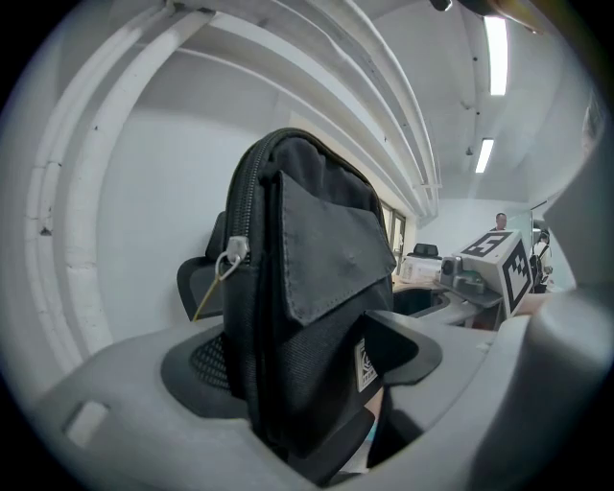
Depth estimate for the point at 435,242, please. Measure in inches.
131.7 in
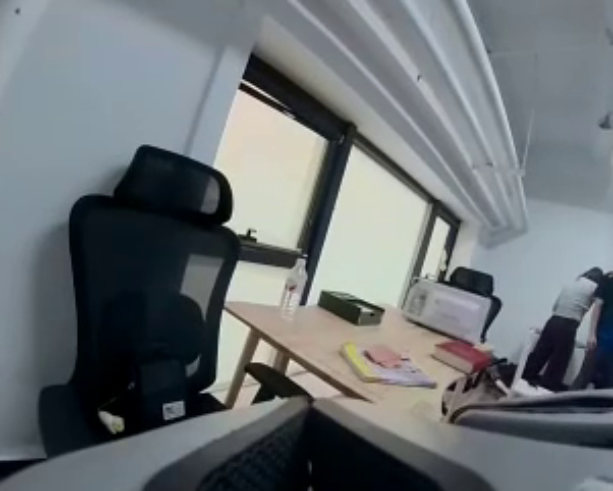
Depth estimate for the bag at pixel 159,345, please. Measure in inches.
32.1 in
